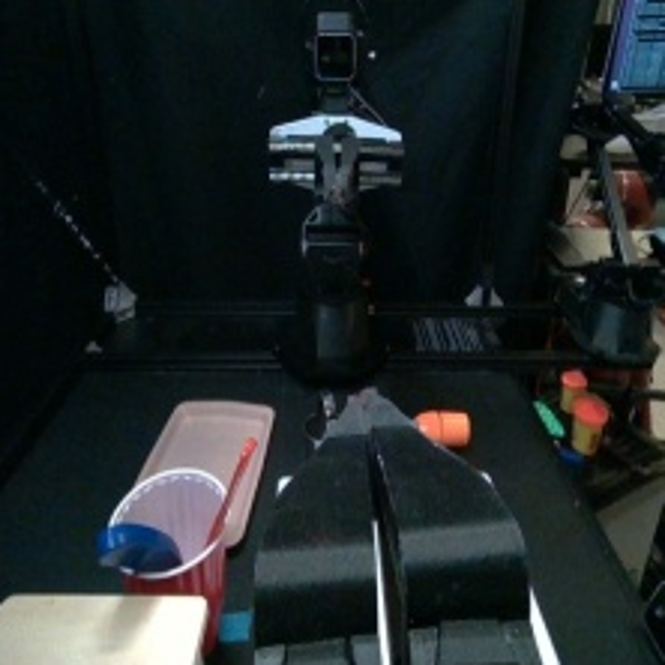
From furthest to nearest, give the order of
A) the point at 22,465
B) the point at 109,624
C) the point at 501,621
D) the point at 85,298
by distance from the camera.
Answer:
the point at 85,298, the point at 22,465, the point at 109,624, the point at 501,621

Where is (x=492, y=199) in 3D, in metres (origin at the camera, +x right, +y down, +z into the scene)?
(0.299, -0.186, 0.864)

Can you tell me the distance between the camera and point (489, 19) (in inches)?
30.54

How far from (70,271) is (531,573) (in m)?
0.815

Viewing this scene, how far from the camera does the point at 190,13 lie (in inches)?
30.40

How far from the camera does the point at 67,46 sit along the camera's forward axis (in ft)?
2.429

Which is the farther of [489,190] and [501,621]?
[489,190]

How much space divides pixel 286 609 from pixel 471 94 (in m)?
0.850

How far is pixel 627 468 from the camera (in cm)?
87.8

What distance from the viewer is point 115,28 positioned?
0.778 meters

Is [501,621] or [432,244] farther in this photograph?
[432,244]

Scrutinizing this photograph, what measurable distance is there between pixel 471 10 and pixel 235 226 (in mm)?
495

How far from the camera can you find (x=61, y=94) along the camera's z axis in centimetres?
72.5

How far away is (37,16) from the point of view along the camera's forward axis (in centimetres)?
67.5

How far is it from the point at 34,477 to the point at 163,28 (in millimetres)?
549

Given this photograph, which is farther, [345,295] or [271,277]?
[271,277]

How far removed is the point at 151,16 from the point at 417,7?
435 mm

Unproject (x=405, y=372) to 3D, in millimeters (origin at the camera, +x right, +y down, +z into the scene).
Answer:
(119, 49, 754)

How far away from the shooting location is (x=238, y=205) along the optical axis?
86.5 centimetres

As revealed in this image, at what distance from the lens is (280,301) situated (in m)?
0.913

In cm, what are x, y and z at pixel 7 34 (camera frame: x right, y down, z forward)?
(-41.3, -28.4, 61.9)

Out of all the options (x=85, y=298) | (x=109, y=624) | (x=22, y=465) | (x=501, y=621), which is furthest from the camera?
(x=85, y=298)

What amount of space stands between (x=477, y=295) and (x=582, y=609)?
1.811ft
